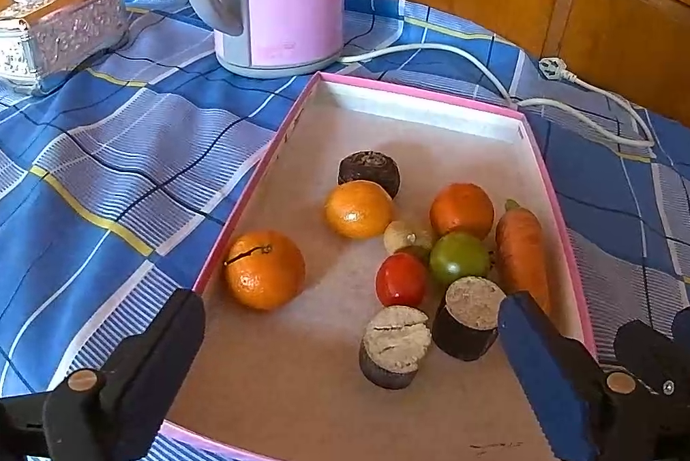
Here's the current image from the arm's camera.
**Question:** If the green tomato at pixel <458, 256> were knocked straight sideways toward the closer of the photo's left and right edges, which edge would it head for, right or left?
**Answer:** right

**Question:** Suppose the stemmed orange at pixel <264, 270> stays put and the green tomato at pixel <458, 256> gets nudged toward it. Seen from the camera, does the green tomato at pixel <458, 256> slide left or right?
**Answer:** left

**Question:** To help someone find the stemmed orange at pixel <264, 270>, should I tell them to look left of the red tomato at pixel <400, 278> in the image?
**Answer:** yes

